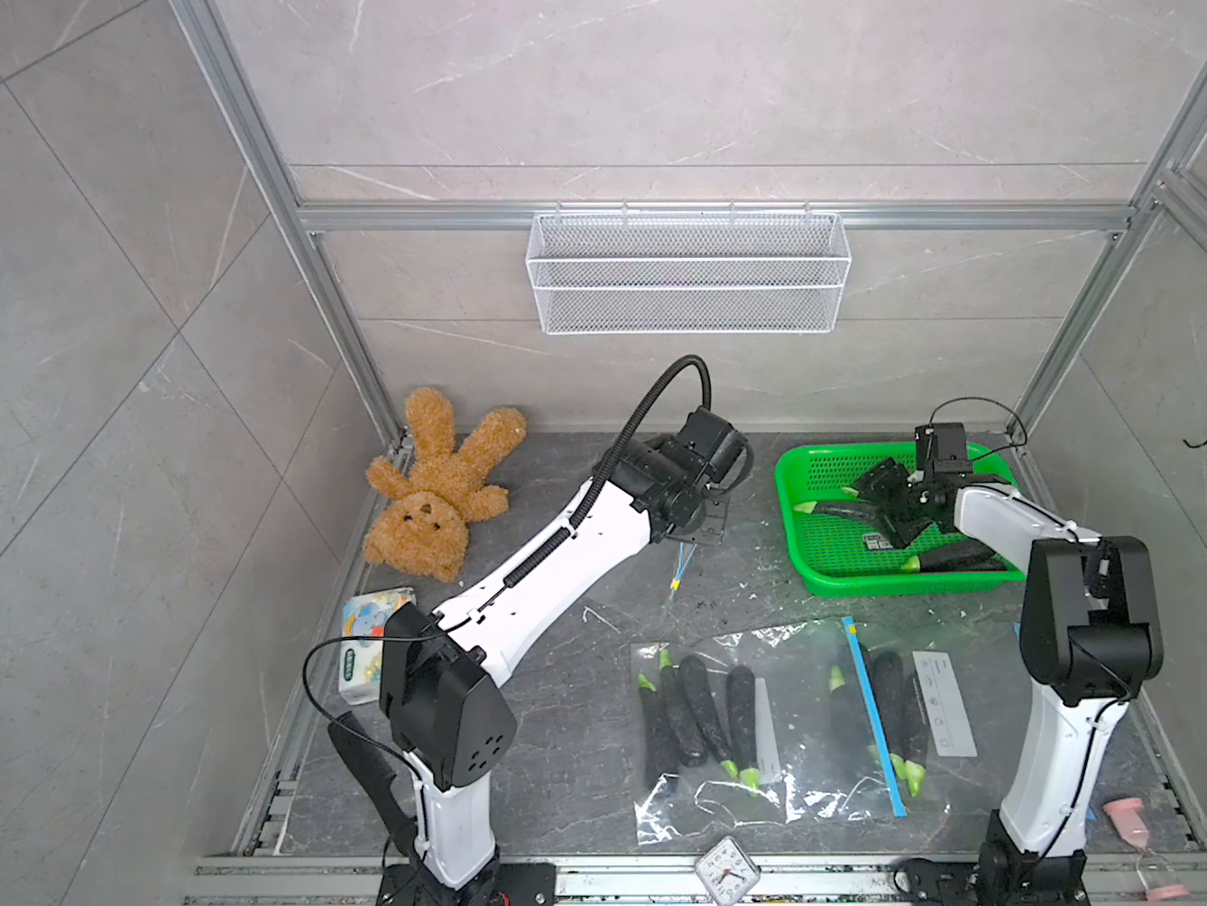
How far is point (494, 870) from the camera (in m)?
0.673
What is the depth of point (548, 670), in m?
0.934
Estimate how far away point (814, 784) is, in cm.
79.7
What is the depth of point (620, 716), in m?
0.891
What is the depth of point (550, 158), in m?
0.886
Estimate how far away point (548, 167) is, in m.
0.893
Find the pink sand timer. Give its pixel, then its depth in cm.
(1130, 816), 79.8 cm
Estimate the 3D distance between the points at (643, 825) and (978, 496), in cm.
54.5
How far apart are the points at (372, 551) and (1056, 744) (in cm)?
91.0
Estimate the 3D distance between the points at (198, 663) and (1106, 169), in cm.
132.4
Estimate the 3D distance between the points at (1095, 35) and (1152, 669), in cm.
73.5
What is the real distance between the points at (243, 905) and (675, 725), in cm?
54.0
